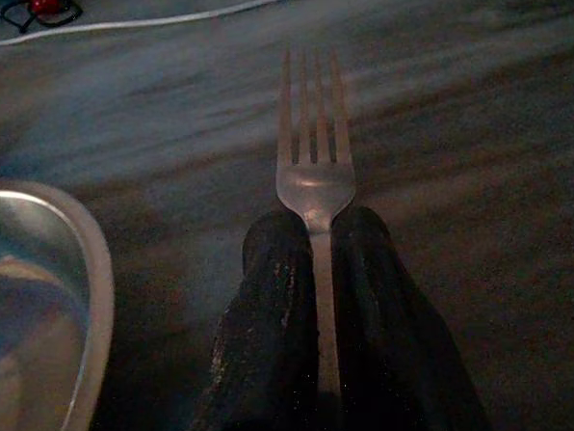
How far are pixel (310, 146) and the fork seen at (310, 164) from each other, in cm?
1.1
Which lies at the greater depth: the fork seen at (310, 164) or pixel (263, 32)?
pixel (263, 32)
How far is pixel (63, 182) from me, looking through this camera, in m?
0.170
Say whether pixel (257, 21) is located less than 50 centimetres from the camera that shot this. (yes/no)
yes
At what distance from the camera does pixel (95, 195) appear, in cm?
15.9
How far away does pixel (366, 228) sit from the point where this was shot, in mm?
82
